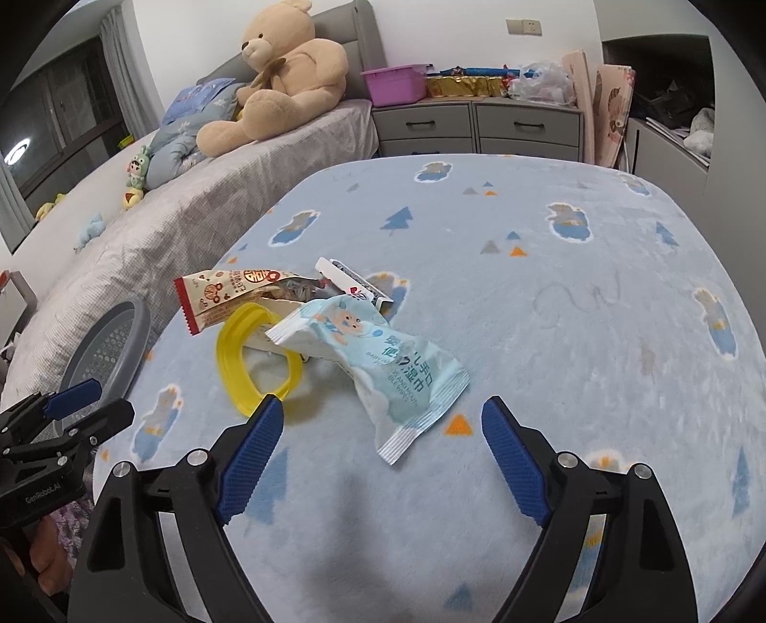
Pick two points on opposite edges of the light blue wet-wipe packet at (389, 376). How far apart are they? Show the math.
Physical size ≈ 10.3 cm
Opposite edges: (317, 300), (433, 423)
Size in pixels = √((433 - 317)² + (423 - 300)²) = 169 px
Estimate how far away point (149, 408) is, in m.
0.216
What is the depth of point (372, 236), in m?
0.317
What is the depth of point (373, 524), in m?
0.132
